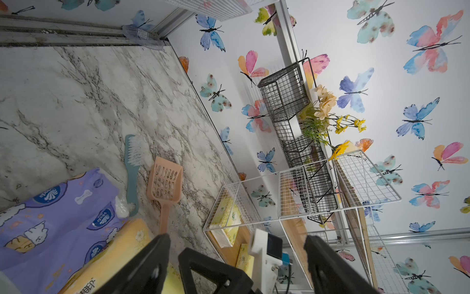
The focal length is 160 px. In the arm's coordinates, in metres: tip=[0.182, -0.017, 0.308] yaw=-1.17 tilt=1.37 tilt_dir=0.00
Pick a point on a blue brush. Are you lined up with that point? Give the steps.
Blue brush: pixel (133, 152)
Going straight down, the gripper lands at: (42, 264)
Gap right in the picture ≈ 0.055 m
Gap up in the picture ≈ 0.196 m
Picture right, in the arm's axes = (cos(yaw), sin(yaw)) = (cos(-1.17), sin(-1.17)) = (0.390, -0.921)
Picture up, in the arm's axes = (-sin(yaw), cos(yaw)) = (0.921, 0.390)
Move = gap right * picture right + gap up * picture up = 0.055 * (0.390, -0.921) + 0.196 * (0.921, 0.390) = (0.202, 0.026) m
Target = tip + move = (0.182, -0.017) + (0.202, 0.026) = (0.384, 0.009) m
Distance to move = sqrt(0.202^2 + 0.026^2) = 0.204 m
Lined up (within 0.02 m)? 0.204 >= 0.02, so no
